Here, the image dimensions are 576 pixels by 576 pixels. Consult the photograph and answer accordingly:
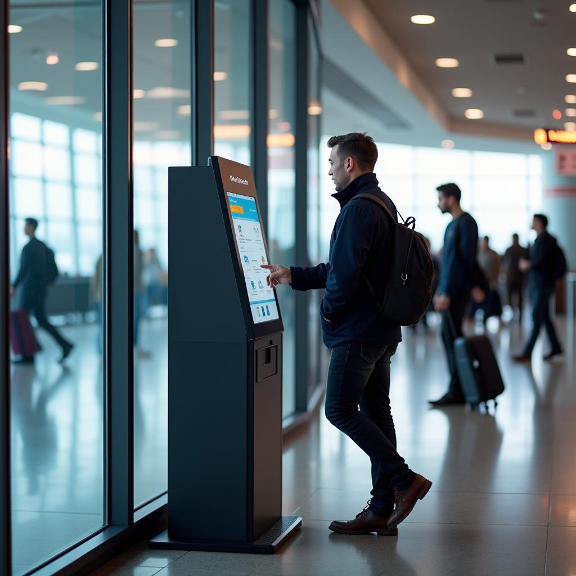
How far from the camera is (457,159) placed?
944 inches

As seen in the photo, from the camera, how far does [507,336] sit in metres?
13.5

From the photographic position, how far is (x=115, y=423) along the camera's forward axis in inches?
138

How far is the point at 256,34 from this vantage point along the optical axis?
18.5 ft

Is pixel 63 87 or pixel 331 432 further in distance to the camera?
pixel 331 432

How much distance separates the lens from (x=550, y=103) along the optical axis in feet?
49.3

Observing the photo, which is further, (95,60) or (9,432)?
(95,60)

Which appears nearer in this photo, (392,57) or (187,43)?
(187,43)

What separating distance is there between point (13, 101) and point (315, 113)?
4.74 m

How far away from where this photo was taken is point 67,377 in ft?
20.7

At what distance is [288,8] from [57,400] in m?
3.42

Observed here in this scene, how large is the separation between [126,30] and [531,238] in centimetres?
2092

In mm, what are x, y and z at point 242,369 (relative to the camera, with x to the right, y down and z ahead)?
(-176, 319, 3373)

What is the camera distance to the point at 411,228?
3600mm

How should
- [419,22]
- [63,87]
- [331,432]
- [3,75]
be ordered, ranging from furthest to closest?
1. [419,22]
2. [331,432]
3. [63,87]
4. [3,75]

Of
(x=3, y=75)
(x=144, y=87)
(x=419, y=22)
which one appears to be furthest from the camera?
(x=419, y=22)

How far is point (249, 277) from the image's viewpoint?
11.4 ft

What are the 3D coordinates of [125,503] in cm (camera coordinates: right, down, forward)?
(-66, 87, 351)

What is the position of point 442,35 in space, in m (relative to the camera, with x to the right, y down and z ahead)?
(1.81, -2.95, 10.09)

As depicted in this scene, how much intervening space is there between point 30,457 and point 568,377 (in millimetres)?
5894

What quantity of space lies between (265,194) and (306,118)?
1.58m

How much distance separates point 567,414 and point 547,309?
11.8 ft

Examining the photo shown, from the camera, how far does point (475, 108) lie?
16016 millimetres
